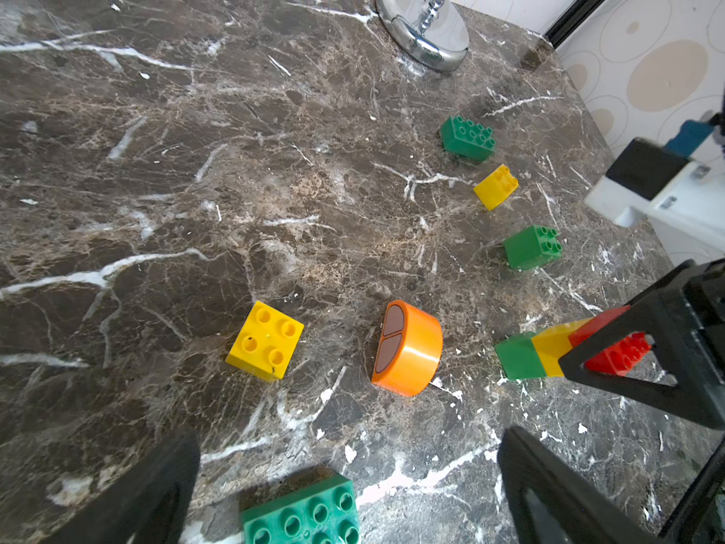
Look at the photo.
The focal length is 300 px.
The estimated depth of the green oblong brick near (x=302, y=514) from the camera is 6.5 inches.
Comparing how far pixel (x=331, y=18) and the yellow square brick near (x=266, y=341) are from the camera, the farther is pixel (x=331, y=18).
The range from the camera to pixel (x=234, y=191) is 9.0 inches.
